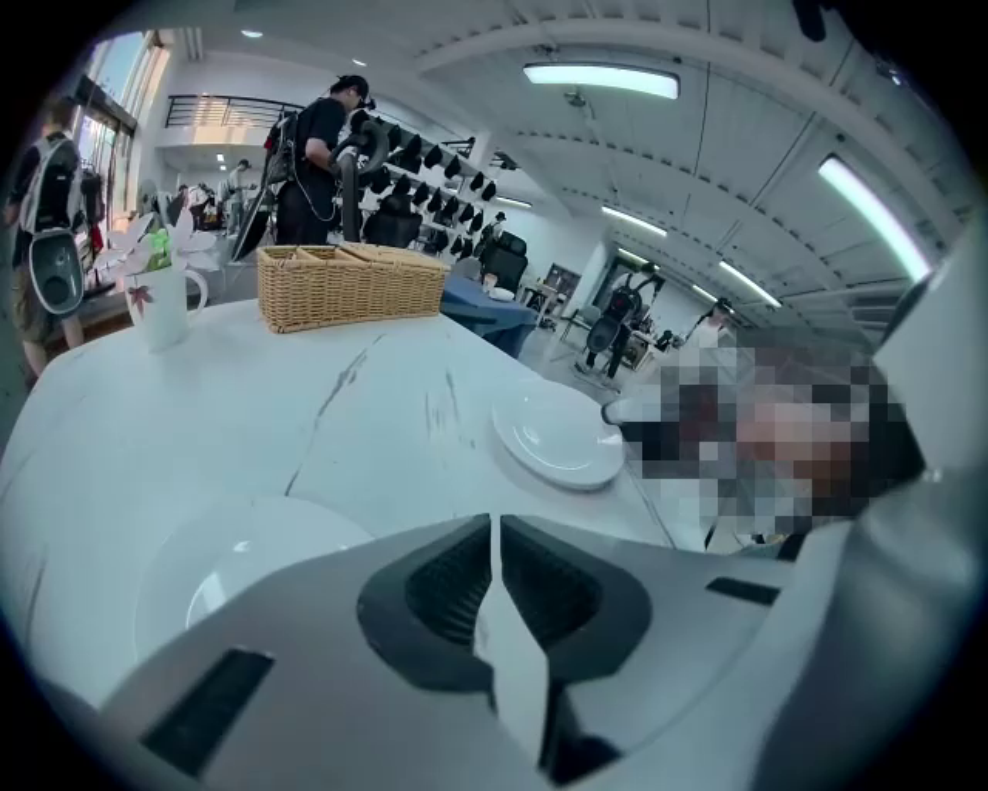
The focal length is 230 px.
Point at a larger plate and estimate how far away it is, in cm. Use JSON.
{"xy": [561, 439], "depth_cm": 26.0}
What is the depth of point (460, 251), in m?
2.891
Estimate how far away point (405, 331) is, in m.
0.348
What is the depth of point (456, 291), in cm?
114.7
